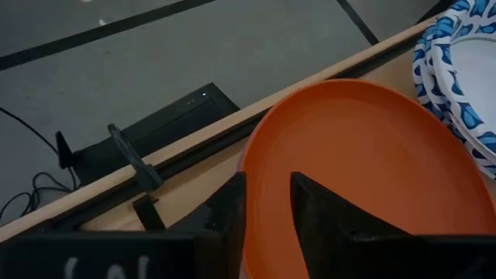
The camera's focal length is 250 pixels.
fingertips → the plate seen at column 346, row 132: 12.4 centimetres
